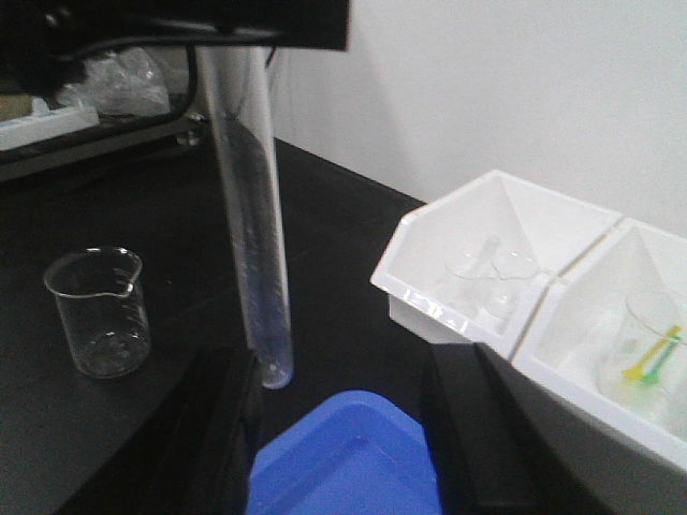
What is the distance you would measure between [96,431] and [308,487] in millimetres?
188

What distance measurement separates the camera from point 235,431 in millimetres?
88

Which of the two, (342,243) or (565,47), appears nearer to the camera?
(565,47)

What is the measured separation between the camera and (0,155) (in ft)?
2.45

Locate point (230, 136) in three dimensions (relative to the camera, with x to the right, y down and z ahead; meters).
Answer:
(-0.032, -0.030, 0.152)

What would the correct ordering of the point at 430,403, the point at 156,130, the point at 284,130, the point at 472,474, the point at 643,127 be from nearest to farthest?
the point at 472,474 < the point at 430,403 < the point at 643,127 < the point at 156,130 < the point at 284,130

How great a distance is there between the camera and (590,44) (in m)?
0.60

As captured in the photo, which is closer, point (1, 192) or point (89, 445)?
point (89, 445)

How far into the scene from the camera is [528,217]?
64.9 centimetres

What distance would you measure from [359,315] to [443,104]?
341 millimetres

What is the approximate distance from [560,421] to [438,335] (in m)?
0.45

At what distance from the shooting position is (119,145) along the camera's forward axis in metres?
0.87

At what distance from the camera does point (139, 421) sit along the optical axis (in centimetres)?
46.6

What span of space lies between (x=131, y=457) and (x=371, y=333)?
0.51m

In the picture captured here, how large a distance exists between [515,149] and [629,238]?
0.19m

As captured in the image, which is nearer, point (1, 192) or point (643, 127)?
point (643, 127)

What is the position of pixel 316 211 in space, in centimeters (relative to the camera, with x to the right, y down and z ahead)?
(-4.3, -4.8, 83.1)

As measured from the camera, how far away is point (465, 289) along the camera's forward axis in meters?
0.58

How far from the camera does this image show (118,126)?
0.88 metres

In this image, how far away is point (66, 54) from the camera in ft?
0.47

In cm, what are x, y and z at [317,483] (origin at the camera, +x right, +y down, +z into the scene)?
(-2.1, 18.9, 42.0)

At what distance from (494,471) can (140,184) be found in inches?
34.84

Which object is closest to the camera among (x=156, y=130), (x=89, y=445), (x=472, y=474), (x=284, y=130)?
(x=472, y=474)
